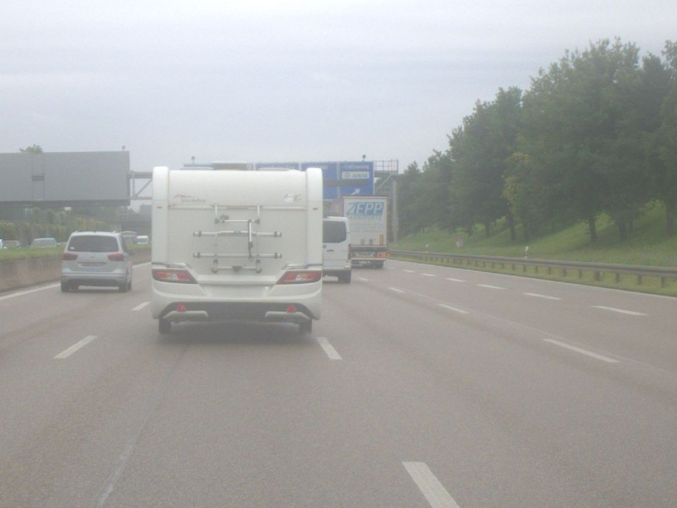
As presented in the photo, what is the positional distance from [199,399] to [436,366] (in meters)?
6.10

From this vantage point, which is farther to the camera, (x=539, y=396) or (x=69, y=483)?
(x=539, y=396)

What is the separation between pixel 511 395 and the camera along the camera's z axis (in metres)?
20.5

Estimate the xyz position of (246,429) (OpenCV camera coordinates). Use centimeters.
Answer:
(-73, 139, 1665)

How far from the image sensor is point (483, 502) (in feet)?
40.4

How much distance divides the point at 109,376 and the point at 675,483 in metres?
10.4

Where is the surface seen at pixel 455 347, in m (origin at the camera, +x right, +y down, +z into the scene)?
(1.64, 1.31, 29.39)

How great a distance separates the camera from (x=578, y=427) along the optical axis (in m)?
17.3

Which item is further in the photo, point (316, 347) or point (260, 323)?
point (260, 323)

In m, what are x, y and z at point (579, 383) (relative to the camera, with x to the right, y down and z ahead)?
(2.59, 1.38, 22.53)

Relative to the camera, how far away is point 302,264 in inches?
1123

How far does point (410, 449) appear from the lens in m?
15.3

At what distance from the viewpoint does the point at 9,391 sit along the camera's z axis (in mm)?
20311

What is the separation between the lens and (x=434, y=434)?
16.6 m

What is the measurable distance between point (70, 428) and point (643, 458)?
464cm

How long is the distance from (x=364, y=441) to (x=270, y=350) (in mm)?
12599

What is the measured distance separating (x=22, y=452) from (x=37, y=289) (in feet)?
137

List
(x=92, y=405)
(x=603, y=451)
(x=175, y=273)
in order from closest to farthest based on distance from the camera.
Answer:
(x=603, y=451) < (x=92, y=405) < (x=175, y=273)

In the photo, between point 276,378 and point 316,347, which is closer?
point 276,378

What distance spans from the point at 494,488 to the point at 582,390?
8705 millimetres

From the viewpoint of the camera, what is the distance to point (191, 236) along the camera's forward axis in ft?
93.3

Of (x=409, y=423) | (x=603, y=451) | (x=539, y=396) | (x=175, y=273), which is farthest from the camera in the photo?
(x=175, y=273)

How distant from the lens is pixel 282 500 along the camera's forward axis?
1219 centimetres
